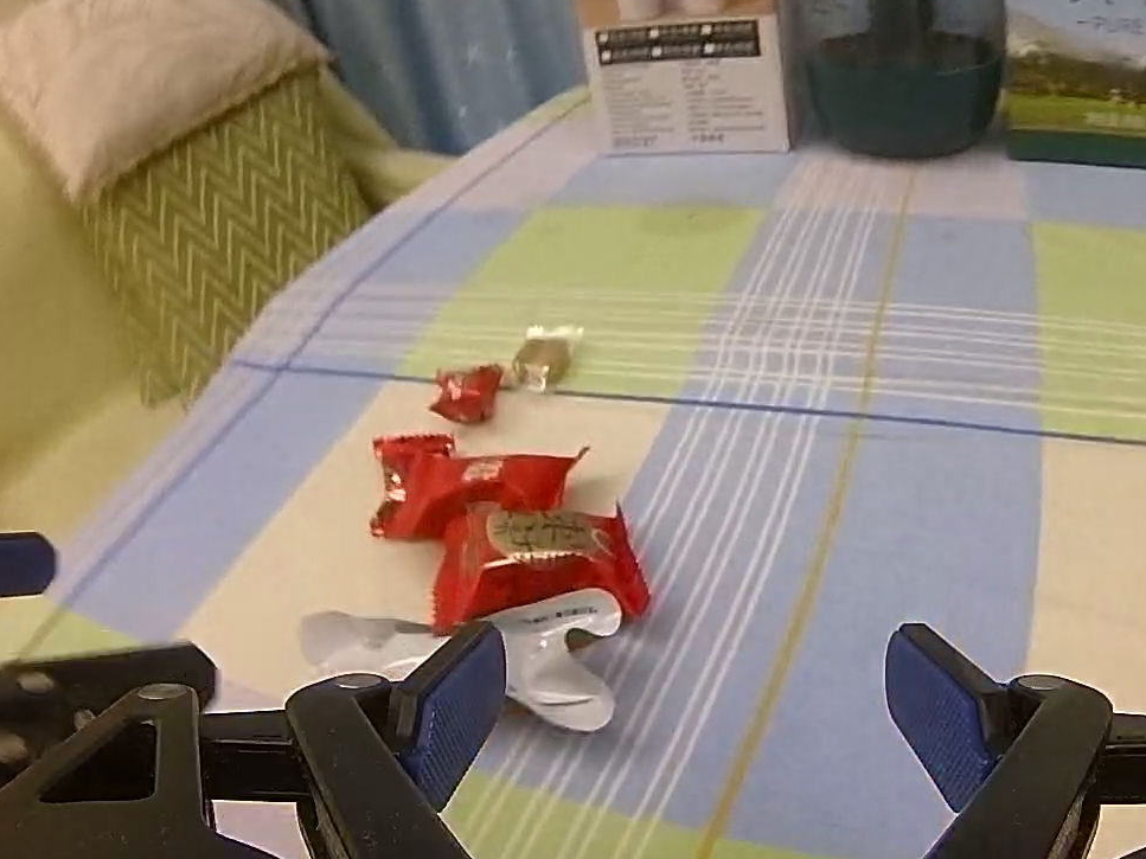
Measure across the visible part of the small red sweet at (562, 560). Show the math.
Physical span ≈ 6.3 cm
Endpoints: (439, 568), (636, 556)
Span in pixels = √((636 − 439)² + (568 − 556)²) = 197 px
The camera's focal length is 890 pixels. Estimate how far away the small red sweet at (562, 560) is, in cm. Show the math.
Distance = focal length × physical span / span in pixels = 890 × 6.3 / 197 = 28.5 cm
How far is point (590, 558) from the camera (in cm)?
26.9
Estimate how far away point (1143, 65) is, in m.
0.45
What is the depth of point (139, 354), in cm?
108.9
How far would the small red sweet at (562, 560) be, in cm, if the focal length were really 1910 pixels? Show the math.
Distance = focal length × physical span / span in pixels = 1910 × 6.3 / 197 = 61.1 cm
